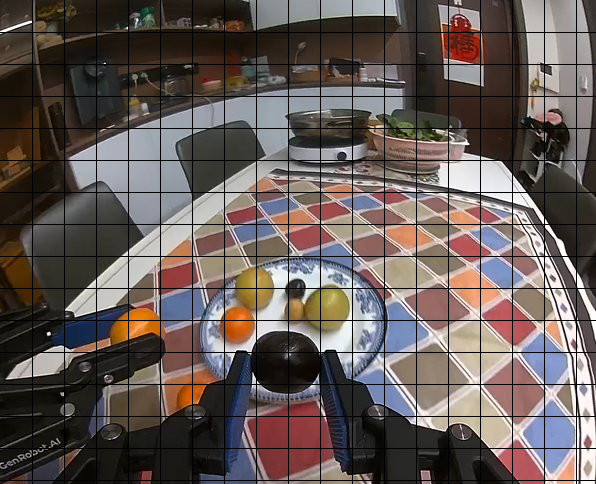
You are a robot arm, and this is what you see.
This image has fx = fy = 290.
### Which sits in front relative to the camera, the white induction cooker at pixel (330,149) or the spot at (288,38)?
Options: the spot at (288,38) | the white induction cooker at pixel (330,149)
the white induction cooker at pixel (330,149)

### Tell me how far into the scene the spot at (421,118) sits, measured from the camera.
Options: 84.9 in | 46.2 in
46.2 in

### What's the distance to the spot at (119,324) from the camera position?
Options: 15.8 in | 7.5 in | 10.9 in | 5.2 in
5.2 in

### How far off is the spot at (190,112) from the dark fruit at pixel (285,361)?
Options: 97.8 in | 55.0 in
55.0 in

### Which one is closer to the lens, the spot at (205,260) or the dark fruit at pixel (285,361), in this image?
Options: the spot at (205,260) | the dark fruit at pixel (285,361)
the dark fruit at pixel (285,361)

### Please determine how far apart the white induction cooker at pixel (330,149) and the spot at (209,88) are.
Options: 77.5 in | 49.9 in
49.9 in

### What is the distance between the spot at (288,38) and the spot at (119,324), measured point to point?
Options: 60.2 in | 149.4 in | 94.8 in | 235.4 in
94.8 in

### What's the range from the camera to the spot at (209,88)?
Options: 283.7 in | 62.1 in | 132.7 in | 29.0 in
62.1 in

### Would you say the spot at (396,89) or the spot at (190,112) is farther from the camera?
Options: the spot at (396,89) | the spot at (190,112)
the spot at (396,89)

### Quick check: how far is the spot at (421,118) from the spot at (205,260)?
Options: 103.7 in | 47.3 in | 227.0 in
47.3 in

